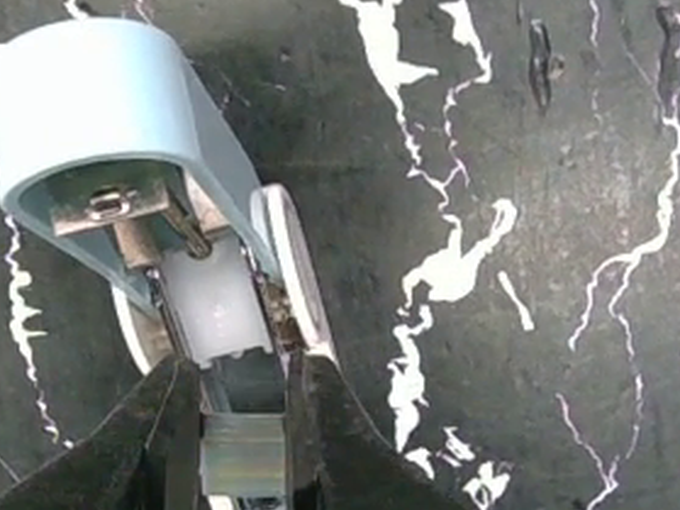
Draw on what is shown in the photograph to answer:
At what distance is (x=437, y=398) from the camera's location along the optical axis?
185 mm

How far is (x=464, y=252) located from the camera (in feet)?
0.59

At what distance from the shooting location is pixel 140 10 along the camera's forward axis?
16.8cm

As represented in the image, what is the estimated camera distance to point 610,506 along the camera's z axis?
190mm

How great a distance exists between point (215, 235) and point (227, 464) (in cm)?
3.5

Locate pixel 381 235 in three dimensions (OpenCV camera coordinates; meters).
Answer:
(0.007, -0.003, 0.178)

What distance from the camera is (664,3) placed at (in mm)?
168

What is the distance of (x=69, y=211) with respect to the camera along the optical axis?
11.8cm

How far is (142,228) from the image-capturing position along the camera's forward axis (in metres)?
0.14

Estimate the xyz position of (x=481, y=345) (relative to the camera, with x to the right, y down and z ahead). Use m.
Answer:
(0.024, 0.015, 0.183)

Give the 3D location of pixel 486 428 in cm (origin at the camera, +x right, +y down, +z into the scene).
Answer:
(2.5, 3.0, 18.7)

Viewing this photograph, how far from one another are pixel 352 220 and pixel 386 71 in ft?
0.08

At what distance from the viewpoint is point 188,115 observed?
0.11 m

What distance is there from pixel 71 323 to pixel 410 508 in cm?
10.6

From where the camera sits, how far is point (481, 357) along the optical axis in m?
0.18

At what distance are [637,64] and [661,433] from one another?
0.06 meters

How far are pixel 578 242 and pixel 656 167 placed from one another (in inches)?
0.69
